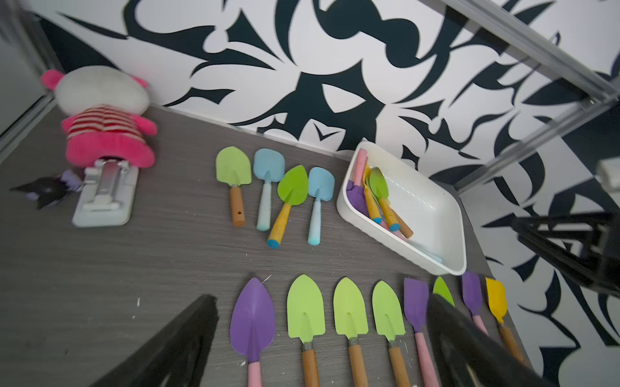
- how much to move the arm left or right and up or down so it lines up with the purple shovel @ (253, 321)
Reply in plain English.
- Move 103mm to the left and 255mm down.
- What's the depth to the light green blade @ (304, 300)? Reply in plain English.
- Maybe 405mm.
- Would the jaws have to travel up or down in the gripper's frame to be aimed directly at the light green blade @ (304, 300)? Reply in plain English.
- Move the gripper down.
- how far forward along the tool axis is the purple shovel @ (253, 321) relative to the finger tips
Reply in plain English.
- Still 159mm.
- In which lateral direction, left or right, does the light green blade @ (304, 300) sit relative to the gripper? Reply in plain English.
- Going by the photo, left.
